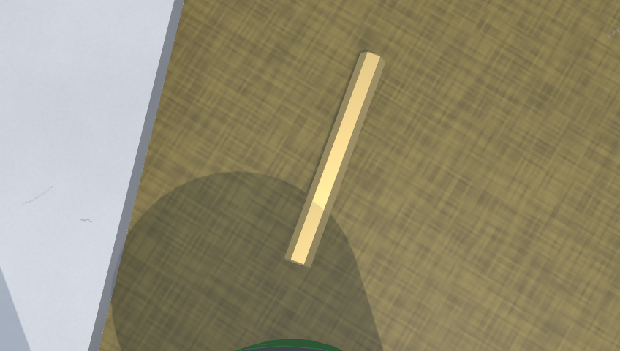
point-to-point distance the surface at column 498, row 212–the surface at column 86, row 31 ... 12.7 centimeters
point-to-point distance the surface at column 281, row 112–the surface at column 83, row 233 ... 6.6 centimeters
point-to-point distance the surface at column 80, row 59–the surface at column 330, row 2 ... 7.4 centimeters
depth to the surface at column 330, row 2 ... 27.4 centimeters
